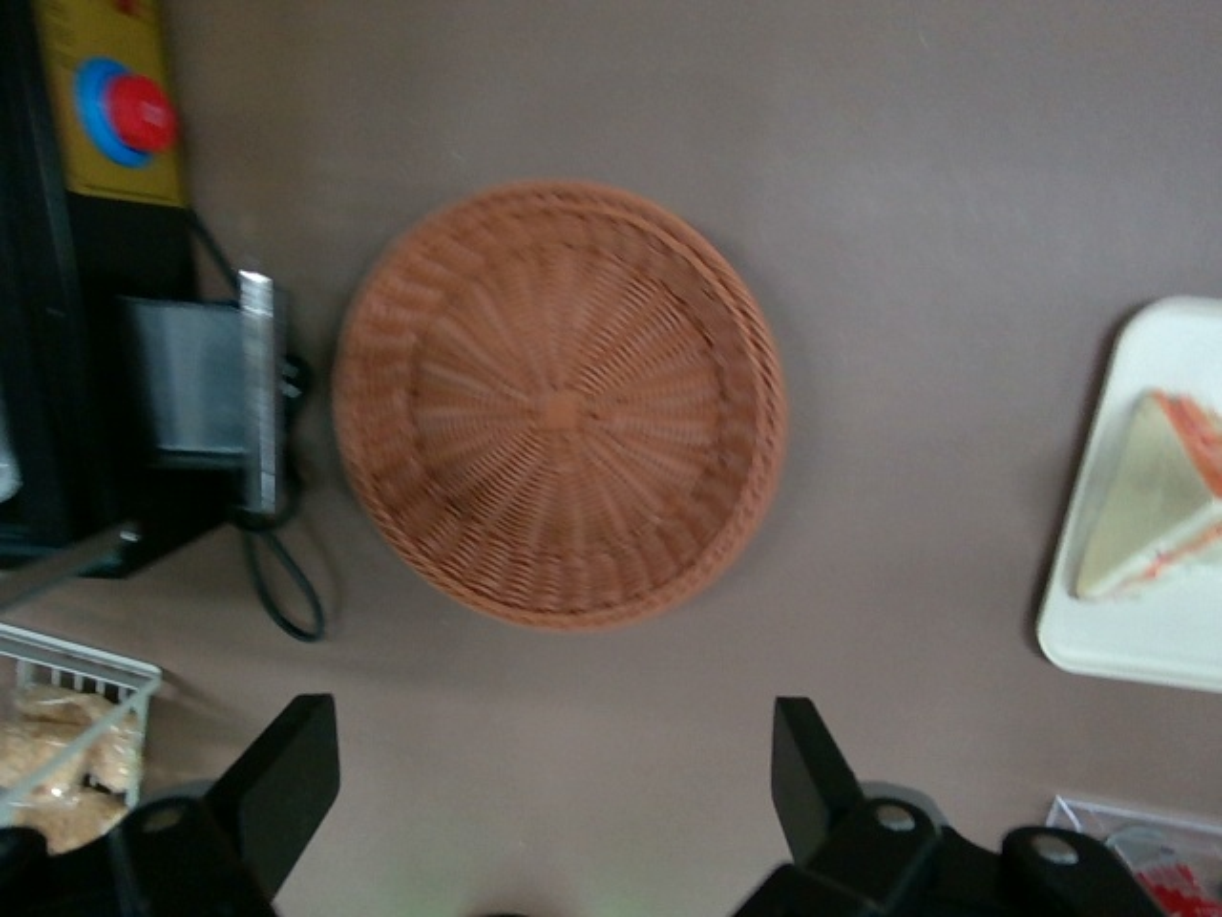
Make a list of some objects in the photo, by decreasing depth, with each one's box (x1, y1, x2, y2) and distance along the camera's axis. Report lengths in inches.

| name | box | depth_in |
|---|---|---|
| bread in plastic bag | [15, 684, 143, 793] | 23.8 |
| white plastic basket | [0, 623, 162, 825] | 23.8 |
| bread in plastic bag | [13, 787, 128, 854] | 23.6 |
| clear plastic container | [1046, 797, 1222, 917] | 22.8 |
| white rectangular tray | [1037, 298, 1222, 692] | 21.0 |
| round wicker basket | [334, 181, 787, 630] | 20.2 |
| red emergency stop button | [103, 73, 178, 153] | 17.2 |

